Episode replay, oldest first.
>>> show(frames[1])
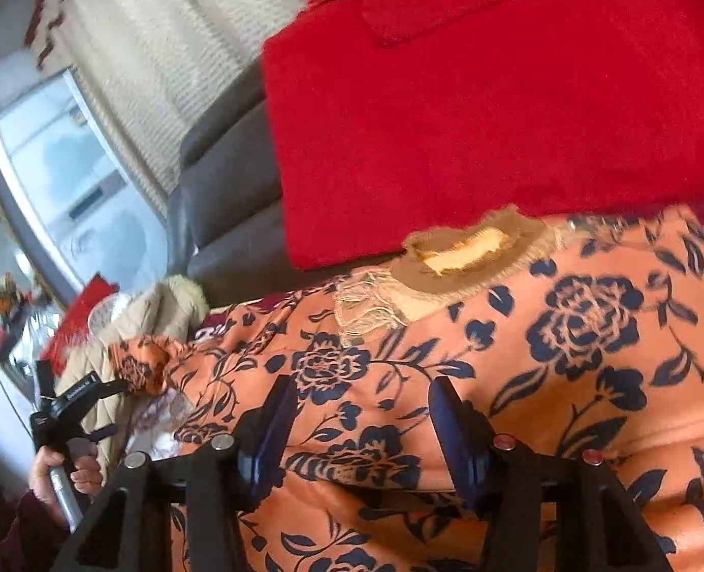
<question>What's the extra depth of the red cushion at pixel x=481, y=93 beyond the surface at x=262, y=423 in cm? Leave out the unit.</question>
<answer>18.1</answer>
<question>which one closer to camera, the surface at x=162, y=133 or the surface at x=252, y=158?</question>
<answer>surface at x=252, y=158</answer>
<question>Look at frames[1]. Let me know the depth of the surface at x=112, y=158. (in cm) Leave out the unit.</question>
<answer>94.2</answer>
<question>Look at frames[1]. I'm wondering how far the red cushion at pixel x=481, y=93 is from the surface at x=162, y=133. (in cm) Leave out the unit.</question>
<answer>108.7</answer>
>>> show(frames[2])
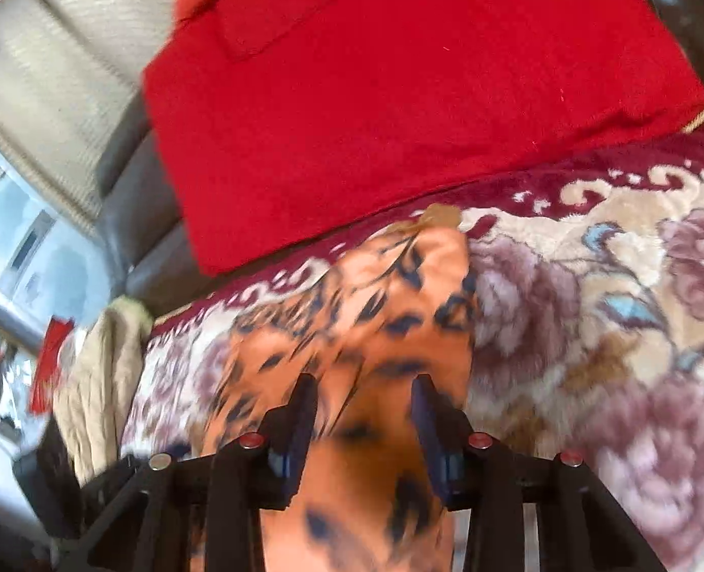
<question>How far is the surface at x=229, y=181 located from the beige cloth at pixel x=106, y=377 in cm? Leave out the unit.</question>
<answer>49.4</answer>
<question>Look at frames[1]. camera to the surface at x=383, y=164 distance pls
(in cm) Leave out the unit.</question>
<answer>34.3</answer>
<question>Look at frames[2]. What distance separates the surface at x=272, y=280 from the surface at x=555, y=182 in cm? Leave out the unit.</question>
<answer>37.4</answer>
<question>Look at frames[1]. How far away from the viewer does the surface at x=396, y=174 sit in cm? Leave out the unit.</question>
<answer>33.5</answer>
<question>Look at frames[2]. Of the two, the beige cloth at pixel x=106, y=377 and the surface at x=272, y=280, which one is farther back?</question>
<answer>beige cloth at pixel x=106, y=377</answer>
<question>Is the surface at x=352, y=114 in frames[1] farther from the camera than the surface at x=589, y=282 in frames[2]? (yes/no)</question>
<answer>Yes</answer>
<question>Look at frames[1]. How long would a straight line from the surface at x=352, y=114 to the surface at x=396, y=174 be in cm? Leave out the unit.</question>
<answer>11.1</answer>
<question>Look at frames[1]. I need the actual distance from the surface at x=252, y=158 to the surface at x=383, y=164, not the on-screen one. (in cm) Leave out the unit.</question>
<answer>37.6</answer>
